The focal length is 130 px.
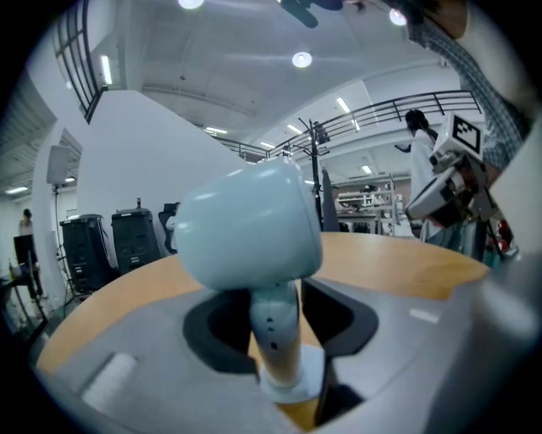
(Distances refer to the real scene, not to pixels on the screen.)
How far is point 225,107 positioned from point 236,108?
17.54 inches

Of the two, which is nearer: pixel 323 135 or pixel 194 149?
pixel 194 149

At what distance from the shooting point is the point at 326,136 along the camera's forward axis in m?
3.731

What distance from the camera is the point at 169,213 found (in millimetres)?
1689

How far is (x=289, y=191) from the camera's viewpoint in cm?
7.1

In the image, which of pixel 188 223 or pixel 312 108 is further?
pixel 312 108

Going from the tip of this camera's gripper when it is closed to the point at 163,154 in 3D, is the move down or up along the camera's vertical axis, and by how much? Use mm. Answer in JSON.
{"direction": "up", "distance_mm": 1107}

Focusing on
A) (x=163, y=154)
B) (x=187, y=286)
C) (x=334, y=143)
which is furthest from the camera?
(x=334, y=143)

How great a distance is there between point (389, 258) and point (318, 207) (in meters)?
0.839

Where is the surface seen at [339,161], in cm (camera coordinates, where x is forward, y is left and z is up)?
(367.4, -206.2, 175.8)

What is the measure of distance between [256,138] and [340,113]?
3.812 m

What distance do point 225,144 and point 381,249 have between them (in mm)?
4838

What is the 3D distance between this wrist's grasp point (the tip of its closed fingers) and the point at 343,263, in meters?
0.271

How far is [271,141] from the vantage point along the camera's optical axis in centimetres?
635.6

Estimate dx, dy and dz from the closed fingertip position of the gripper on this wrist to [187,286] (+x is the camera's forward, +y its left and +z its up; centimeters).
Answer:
(13.7, 21.7, -11.4)

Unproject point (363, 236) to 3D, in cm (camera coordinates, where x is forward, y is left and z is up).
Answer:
(49.3, -39.0, -8.9)

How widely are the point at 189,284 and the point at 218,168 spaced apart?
8.690ft

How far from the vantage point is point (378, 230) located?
1912 mm

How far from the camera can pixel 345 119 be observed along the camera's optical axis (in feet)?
10.733

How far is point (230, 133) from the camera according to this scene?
18.050ft

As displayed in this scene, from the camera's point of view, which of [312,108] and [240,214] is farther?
[312,108]

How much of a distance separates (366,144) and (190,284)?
13.261ft

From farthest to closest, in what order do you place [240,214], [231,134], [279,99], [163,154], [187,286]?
[231,134], [279,99], [163,154], [187,286], [240,214]

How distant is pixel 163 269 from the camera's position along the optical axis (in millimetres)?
321

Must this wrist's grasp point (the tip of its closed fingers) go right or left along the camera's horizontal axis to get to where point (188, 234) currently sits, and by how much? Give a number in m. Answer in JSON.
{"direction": "left", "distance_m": 0.062}

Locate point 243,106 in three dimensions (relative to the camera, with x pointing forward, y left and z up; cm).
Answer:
(406.2, 125.1, 435.3)

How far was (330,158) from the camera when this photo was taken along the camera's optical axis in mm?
3489
